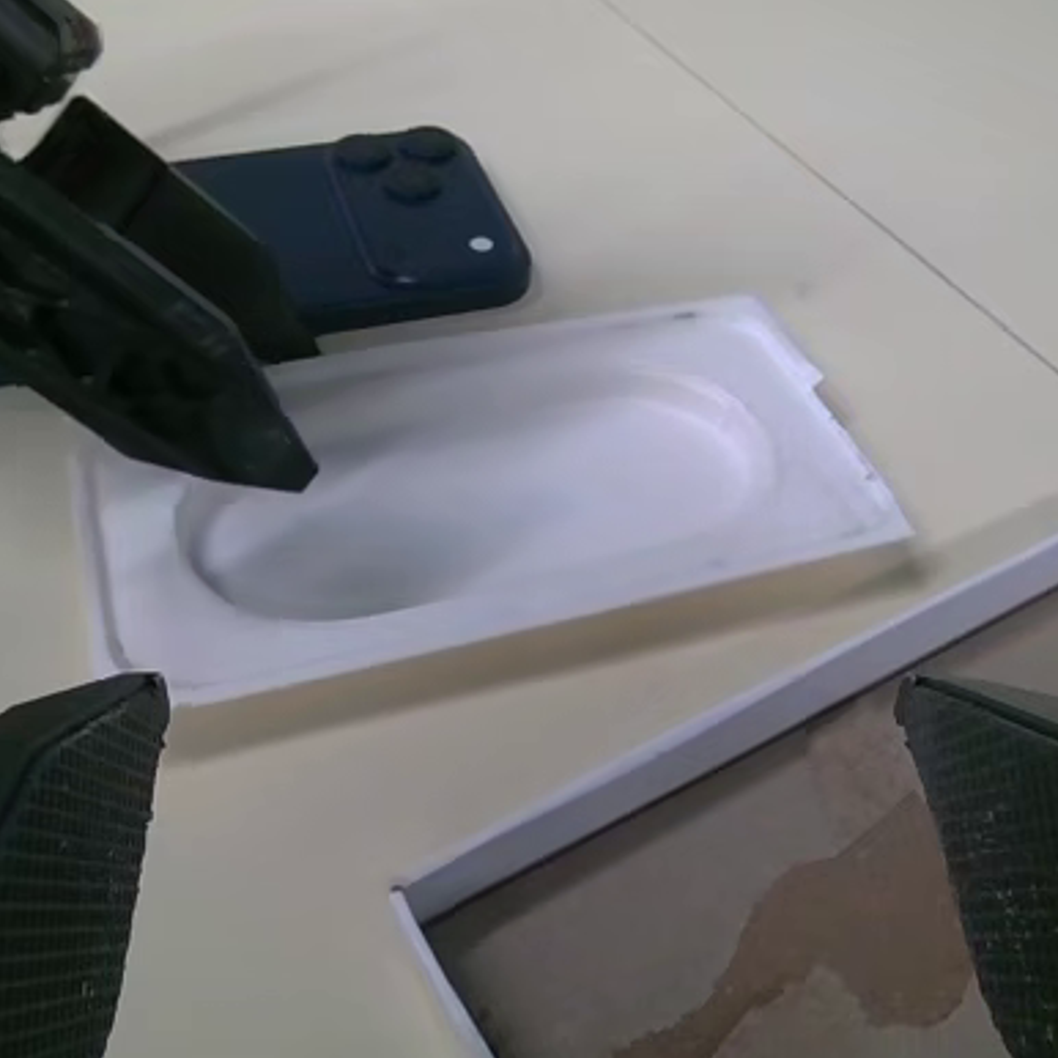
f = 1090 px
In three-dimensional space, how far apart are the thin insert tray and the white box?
The thin insert tray and the white box sit about 134mm from each other.
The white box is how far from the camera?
Looking through the camera, the white box is about 180mm away.
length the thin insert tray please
The object referred to as the thin insert tray is roughly 175mm long.
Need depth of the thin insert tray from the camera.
The z-distance from the camera to the thin insert tray is 252mm.
